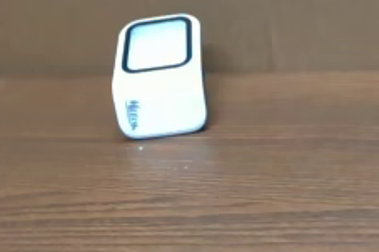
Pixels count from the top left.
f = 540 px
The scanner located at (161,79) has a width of 8.9 centimeters.
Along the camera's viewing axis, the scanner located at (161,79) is 52.3 centimeters out.
